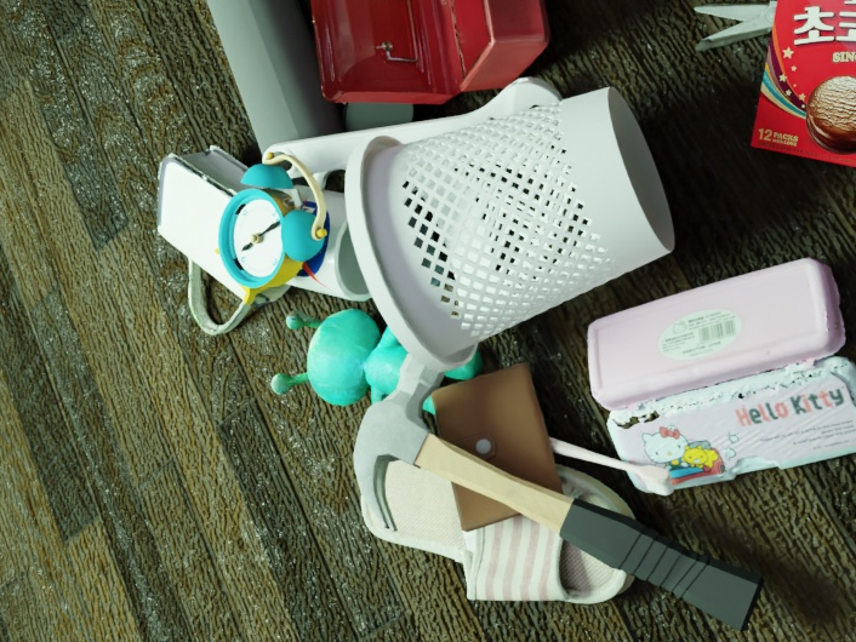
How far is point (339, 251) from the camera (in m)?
0.955
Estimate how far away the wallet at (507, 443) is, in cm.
90.1
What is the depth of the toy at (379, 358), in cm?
98.0
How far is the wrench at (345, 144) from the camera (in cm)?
95.7
